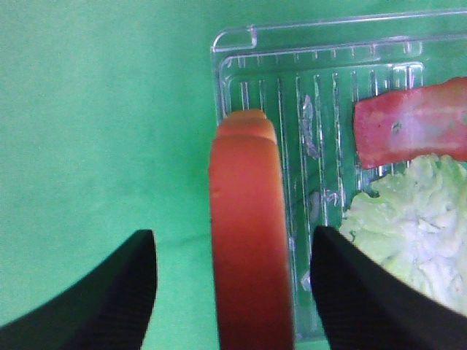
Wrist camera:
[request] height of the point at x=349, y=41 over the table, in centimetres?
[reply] 0.0 cm
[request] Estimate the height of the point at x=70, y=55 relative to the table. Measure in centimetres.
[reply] 0.0 cm
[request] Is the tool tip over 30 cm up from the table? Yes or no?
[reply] no
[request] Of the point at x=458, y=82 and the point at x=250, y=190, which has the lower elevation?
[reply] the point at x=458, y=82
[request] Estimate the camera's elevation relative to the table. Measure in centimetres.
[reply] 21.9 cm
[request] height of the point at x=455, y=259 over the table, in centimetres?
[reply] 2.8 cm
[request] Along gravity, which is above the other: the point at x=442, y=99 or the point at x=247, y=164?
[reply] the point at x=247, y=164
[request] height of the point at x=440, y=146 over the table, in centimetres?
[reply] 1.9 cm
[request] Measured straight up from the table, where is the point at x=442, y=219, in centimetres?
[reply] 2.2 cm
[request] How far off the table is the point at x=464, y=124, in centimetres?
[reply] 3.4 cm
